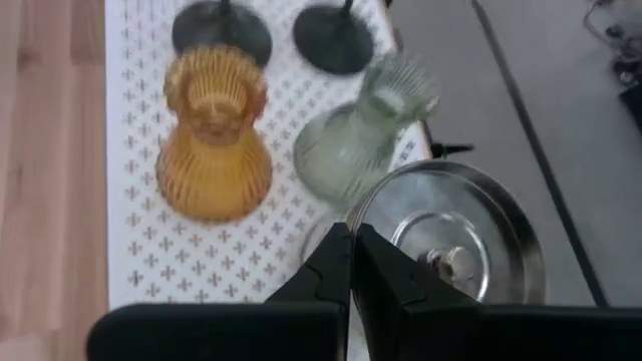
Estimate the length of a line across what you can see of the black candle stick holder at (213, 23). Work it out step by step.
Real size ≈ 6.7 cm
Edges: (173, 22), (270, 37)
Apparent size = √((270 − 173)² + (37 − 22)²) = 98 px
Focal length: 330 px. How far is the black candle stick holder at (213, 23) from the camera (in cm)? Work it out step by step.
Depth = focal length × real size ÷ apparent size = 330 × 6.7 ÷ 98 = 22.6 cm
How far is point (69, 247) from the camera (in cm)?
28.4
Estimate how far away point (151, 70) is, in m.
0.215
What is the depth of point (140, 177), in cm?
19.1
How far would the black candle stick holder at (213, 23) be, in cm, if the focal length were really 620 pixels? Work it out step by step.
Depth = focal length × real size ÷ apparent size = 620 × 6.7 ÷ 98 = 42.4 cm
